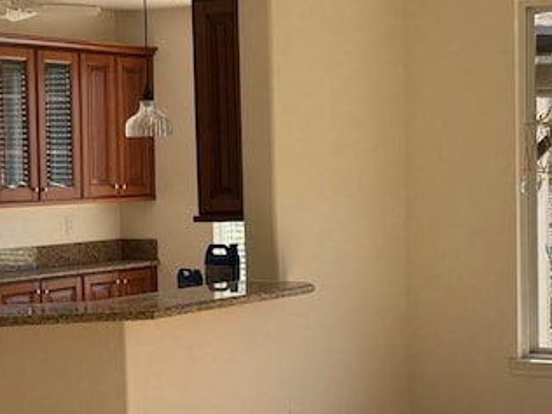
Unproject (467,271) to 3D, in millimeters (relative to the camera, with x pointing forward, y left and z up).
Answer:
(6231, -920, -311)

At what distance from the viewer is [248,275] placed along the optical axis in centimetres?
553

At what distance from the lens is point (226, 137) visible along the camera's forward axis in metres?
5.70

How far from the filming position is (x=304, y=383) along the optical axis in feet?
18.4

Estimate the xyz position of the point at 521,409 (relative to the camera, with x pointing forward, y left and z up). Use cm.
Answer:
(613, -117, -96)

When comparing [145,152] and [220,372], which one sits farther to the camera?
[145,152]

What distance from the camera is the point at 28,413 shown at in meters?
4.59

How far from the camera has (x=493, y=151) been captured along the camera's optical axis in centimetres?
614

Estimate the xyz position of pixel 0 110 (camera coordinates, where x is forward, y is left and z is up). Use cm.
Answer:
(750, 158, 55)

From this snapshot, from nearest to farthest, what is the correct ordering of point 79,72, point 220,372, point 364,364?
point 220,372 < point 364,364 < point 79,72

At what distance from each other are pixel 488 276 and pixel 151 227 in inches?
119

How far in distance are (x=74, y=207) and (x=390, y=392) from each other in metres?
2.92

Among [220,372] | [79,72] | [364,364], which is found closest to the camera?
[220,372]

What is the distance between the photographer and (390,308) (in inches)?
247

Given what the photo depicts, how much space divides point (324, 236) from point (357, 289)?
1.31 feet

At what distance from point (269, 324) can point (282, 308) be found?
10 cm

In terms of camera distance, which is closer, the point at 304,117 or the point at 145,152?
the point at 304,117

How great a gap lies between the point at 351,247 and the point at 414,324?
2.25 feet

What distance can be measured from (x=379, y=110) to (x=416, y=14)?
0.54m

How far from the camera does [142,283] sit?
27.7 ft

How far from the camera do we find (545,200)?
614 centimetres

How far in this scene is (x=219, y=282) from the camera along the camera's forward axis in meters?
5.57
